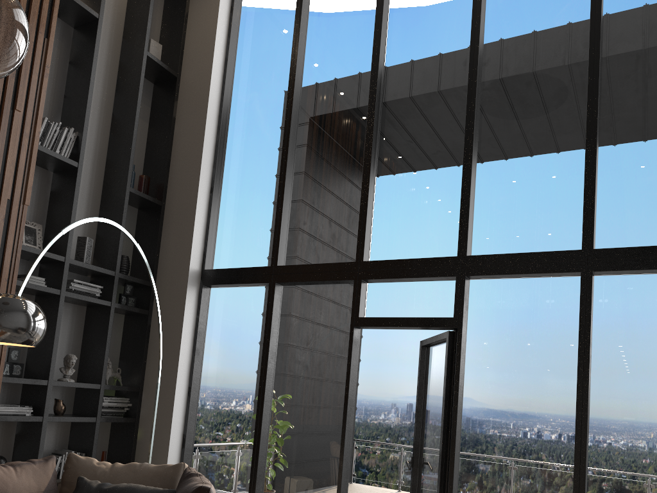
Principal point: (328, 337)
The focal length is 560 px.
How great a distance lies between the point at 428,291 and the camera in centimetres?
440

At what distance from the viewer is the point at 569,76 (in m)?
4.10

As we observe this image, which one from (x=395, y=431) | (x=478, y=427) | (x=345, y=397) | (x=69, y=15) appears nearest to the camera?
(x=478, y=427)

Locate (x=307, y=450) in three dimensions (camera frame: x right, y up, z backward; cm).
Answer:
(-18, -95, -474)

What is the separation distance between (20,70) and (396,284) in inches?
127

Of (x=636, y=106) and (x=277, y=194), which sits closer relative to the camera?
(x=636, y=106)

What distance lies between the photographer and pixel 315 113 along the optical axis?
204 inches

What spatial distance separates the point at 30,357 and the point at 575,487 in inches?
170

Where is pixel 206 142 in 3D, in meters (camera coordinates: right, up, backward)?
(-1.19, 1.91, -5.49)

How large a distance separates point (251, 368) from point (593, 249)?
2.96m

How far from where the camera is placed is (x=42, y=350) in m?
4.64

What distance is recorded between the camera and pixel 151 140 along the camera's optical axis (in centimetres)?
578

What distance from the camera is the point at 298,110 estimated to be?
527cm

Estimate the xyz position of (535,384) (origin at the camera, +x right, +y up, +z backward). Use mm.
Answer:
(1444, -327, -3918)

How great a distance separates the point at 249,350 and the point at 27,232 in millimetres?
2078

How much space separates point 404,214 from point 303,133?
4.55 ft

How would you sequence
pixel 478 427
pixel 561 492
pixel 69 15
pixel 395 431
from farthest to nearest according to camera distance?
pixel 395 431
pixel 69 15
pixel 478 427
pixel 561 492

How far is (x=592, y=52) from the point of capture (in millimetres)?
3935

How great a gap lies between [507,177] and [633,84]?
994mm

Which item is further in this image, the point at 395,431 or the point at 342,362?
the point at 395,431

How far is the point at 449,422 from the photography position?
4.17 metres

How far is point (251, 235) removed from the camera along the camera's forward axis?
5355 mm

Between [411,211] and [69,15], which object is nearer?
[411,211]
